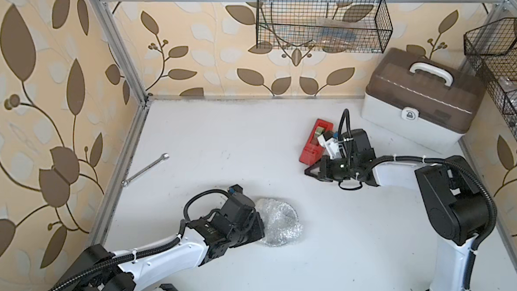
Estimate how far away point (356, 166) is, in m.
0.802
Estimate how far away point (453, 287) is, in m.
0.605
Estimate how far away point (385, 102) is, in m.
1.024
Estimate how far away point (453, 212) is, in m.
0.529
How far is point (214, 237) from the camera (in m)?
0.632
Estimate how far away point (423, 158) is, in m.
0.610
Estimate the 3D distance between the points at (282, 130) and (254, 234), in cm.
40.4
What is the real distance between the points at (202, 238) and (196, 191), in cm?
23.7
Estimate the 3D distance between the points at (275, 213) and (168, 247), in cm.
37.2
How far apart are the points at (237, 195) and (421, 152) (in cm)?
67.4
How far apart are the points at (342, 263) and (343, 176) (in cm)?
22.6
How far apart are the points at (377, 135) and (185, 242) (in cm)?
75.9
